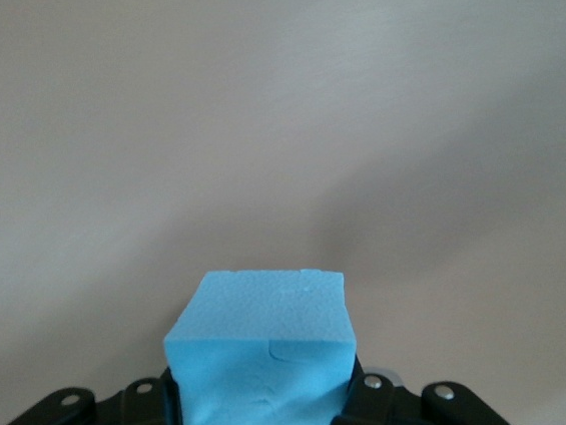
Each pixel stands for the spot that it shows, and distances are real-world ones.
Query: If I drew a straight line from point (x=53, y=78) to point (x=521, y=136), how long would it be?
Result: 302 mm.
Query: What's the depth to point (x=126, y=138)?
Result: 250 mm.
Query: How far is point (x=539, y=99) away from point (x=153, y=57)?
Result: 248 mm.
